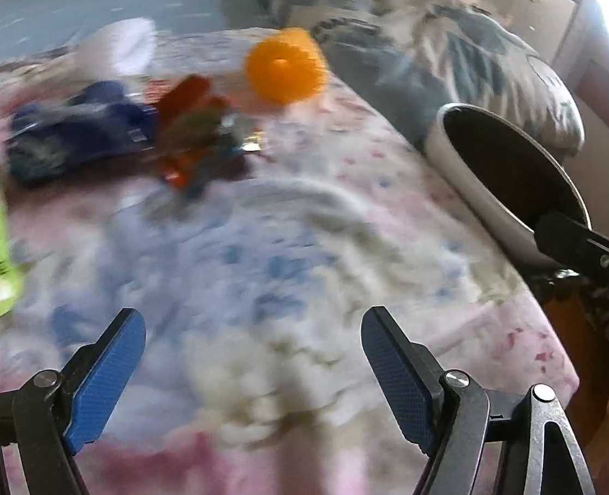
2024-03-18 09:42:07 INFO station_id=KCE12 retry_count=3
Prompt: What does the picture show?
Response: A gripper's open fingers are over a floral cloth with a spiky orange ball, shiny crumpled items and a white object at the back, and a white container with a dark interior beside a patterned cushion on the right.

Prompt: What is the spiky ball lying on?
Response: The spiky ball is lying on a floral-patterned cloth.

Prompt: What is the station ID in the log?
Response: The station ID is KCE12.

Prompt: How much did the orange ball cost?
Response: I can't tell the orange ball's price from a photo.

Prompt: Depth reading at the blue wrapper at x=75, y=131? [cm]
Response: around 14.8 cm

